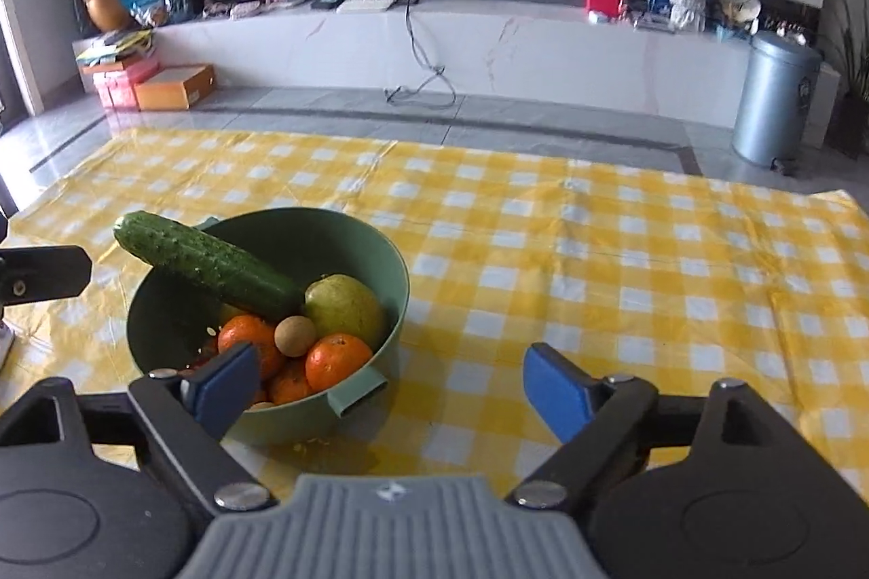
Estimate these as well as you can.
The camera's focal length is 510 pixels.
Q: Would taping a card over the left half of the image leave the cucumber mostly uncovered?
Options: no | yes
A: no
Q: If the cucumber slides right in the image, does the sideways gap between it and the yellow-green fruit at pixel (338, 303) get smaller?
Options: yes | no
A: yes
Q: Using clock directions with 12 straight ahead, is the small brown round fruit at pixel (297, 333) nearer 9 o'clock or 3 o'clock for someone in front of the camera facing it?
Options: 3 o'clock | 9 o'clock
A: 3 o'clock
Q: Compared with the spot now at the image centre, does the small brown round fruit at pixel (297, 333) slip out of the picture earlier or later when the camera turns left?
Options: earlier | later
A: later
